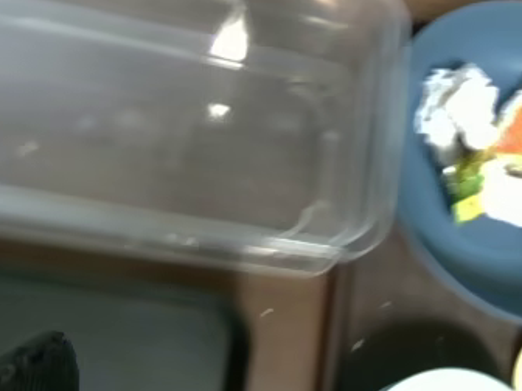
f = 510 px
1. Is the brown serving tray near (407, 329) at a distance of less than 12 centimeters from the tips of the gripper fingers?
no
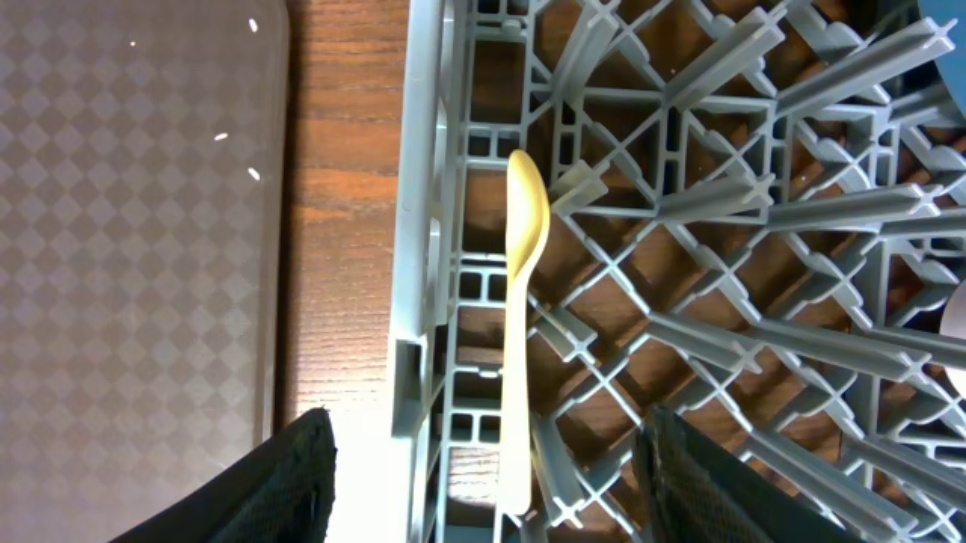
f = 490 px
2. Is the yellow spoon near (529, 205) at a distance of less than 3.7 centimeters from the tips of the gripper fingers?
no
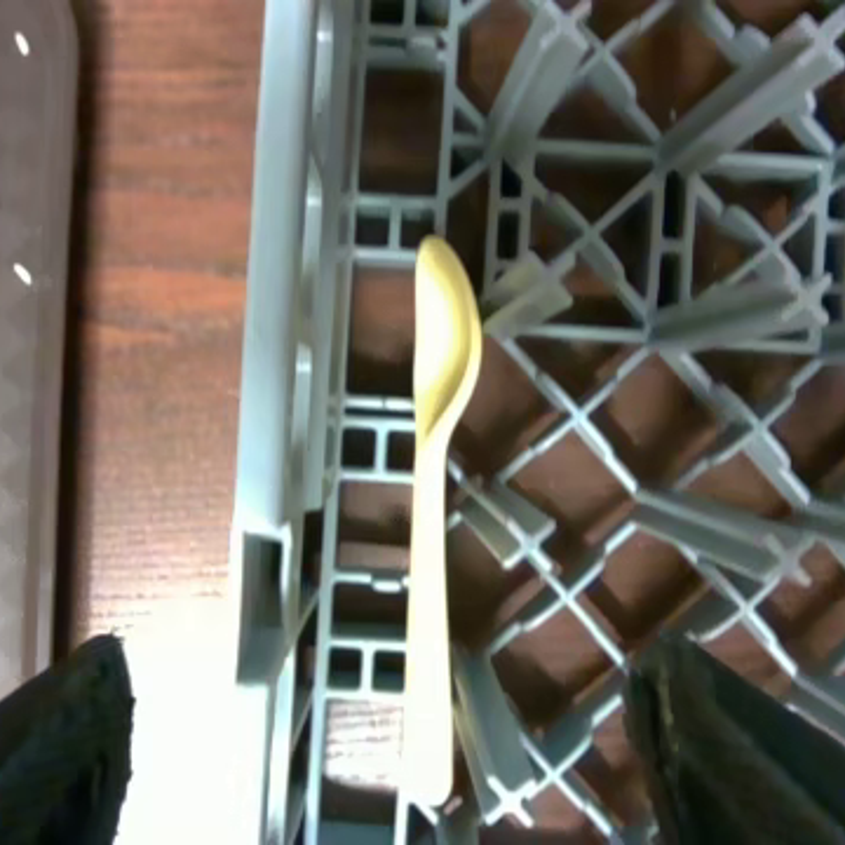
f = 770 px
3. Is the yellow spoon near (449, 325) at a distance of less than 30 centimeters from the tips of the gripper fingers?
yes
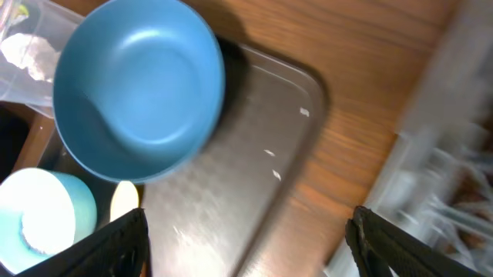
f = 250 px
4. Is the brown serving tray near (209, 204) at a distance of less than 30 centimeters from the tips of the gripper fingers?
yes
